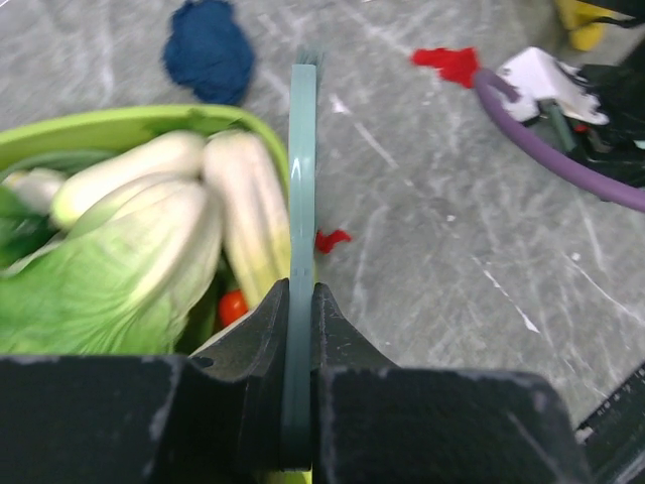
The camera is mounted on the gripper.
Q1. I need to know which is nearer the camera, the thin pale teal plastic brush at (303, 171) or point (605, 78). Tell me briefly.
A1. The thin pale teal plastic brush at (303, 171) is nearer the lens.

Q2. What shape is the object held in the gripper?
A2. It is long, thin and straight, like a stick.

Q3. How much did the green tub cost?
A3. The photo can't tell us what the tub cost.

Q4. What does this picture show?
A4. A dark gripper holds a thin pale teal stick-like tool upright over a scuffed grey surface, with a green tub of vegetables on the left and a purple-rimmed container of assorted items on the right.

